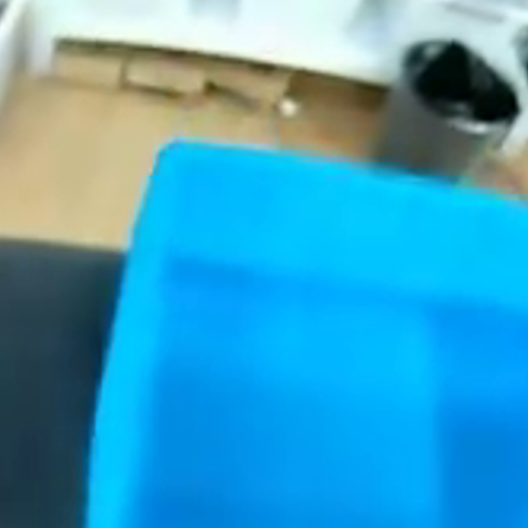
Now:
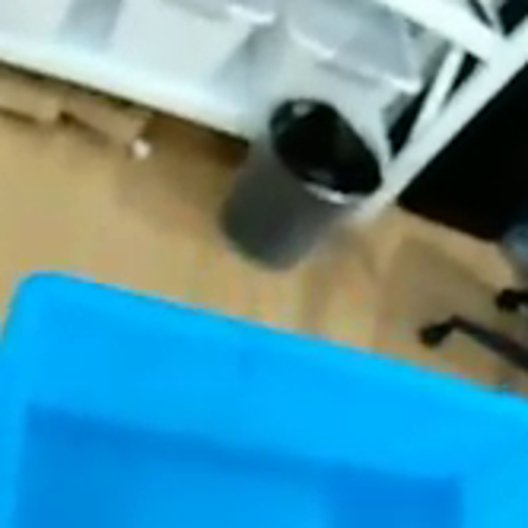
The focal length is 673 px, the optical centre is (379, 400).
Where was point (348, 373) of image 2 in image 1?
[425, 205]
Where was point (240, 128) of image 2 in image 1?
[378, 76]
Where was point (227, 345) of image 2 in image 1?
[323, 187]
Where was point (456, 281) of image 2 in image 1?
out of view
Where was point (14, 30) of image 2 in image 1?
[145, 14]
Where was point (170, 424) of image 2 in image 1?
[292, 268]
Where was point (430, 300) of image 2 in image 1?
out of view
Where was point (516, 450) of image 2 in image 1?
out of view
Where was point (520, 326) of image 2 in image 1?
out of view
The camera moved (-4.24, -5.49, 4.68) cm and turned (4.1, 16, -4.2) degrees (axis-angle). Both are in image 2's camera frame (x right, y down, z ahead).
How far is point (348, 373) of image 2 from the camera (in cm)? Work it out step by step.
Same point in image 1: (425, 205)
Lens distortion: too large to triangulate
Depth by eye ≈ 23.1 cm
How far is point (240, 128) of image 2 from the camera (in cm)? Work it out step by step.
Same point in image 1: (378, 76)
Lens distortion: too large to triangulate
Depth by eye ≈ 125.4 cm
